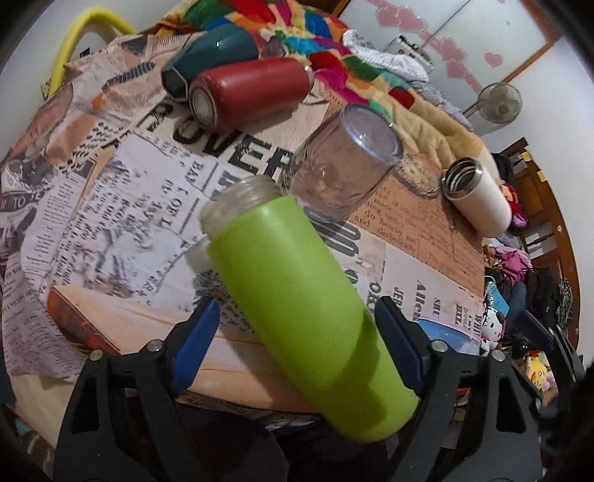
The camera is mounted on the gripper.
Out of the teal cup near x=207, y=56 and the white flask near x=479, y=200, the one further from the camera is the white flask.
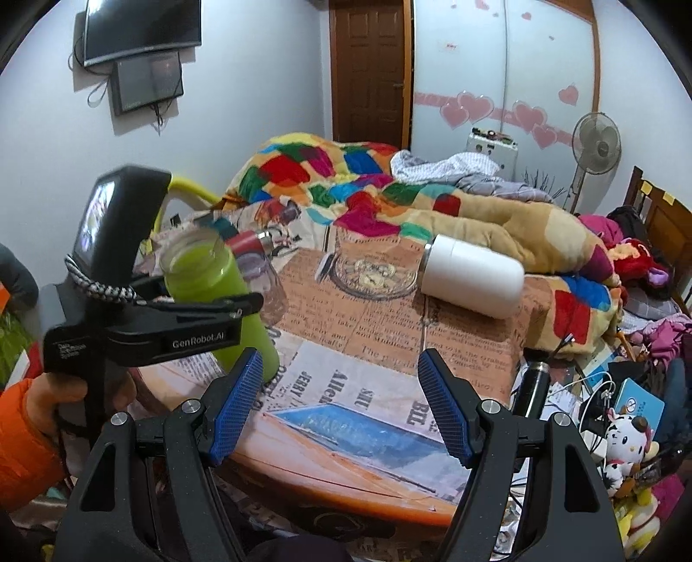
Out of the white tumbler near x=471, y=281 and the cup near x=216, y=285, the one further from the camera is the white tumbler.
